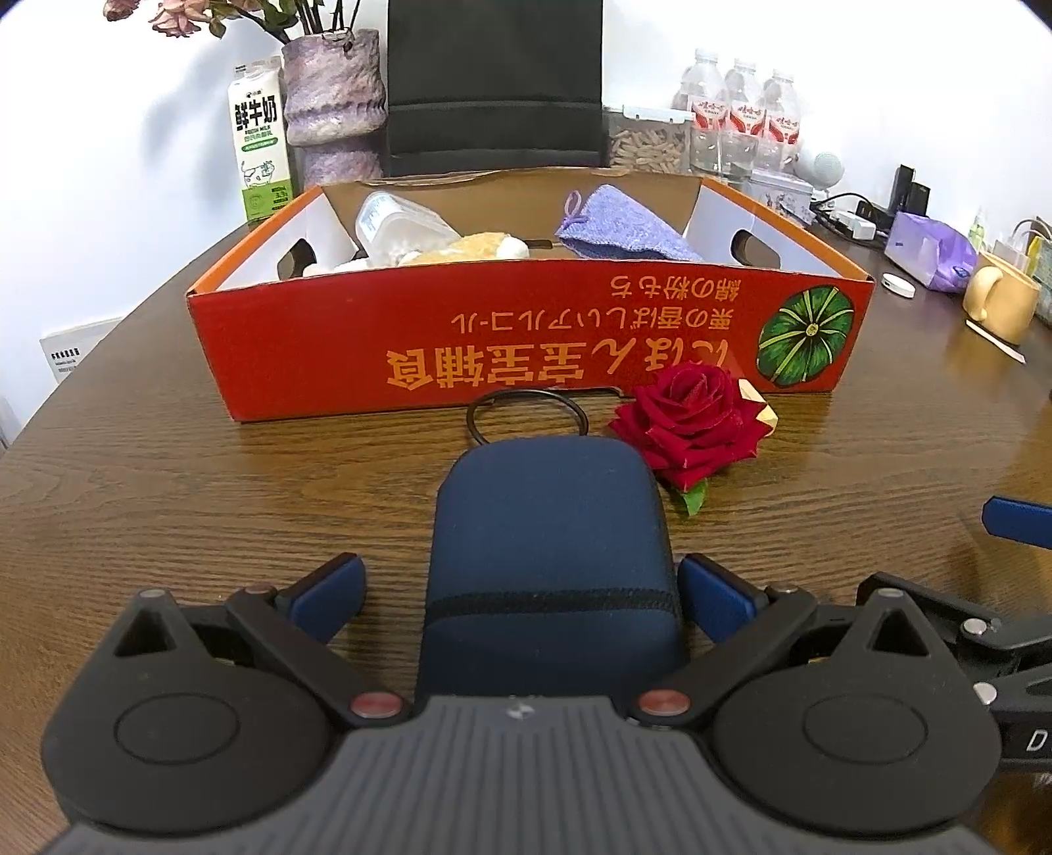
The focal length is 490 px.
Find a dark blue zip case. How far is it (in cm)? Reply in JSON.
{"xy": [549, 552], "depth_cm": 13.5}
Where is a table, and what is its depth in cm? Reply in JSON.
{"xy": [196, 499], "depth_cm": 18.7}
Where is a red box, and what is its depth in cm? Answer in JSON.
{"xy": [526, 342], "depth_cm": 20.8}
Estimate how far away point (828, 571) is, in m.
0.159
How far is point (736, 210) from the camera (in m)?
0.328
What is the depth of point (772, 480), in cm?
19.6
